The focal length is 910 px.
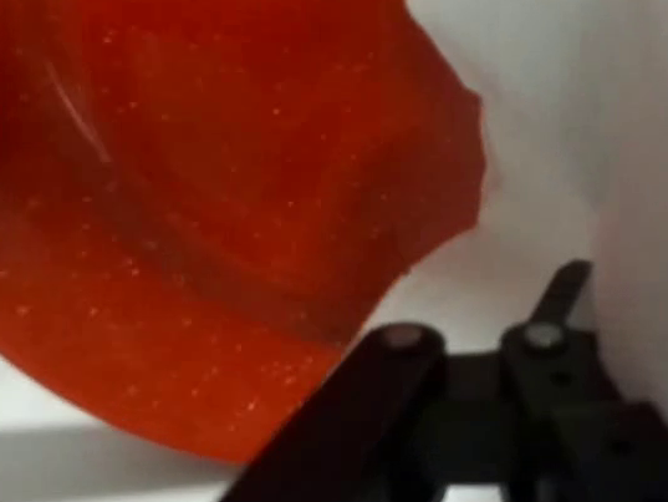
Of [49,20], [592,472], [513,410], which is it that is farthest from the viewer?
[49,20]

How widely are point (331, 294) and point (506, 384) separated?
0.453 feet

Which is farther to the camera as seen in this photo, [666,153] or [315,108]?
[315,108]

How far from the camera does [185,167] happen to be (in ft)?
0.761

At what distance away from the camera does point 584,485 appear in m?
0.090

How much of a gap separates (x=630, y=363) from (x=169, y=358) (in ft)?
0.516

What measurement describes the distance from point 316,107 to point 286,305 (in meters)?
0.056

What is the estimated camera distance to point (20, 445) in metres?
0.253

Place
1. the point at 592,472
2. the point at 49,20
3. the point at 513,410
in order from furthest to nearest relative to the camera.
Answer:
the point at 49,20, the point at 513,410, the point at 592,472

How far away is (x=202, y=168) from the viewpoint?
9.17 inches

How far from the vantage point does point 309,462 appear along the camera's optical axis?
10.5cm

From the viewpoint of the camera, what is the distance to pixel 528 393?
0.114m

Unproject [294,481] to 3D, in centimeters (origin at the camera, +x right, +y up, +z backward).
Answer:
(-0.4, -2.5, -10.2)

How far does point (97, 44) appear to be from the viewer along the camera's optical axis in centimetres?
21.2

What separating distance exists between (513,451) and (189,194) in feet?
0.437

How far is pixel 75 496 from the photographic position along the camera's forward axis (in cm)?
25.0

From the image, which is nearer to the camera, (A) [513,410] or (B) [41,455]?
(A) [513,410]

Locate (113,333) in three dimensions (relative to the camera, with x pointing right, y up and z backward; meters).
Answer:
(-0.053, -0.020, -0.240)

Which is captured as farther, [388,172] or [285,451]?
[388,172]

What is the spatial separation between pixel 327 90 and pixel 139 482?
11.3cm

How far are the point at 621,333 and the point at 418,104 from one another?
0.137 meters

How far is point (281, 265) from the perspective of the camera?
0.823 ft

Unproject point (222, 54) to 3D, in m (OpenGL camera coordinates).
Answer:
(-0.026, 0.047, -0.222)
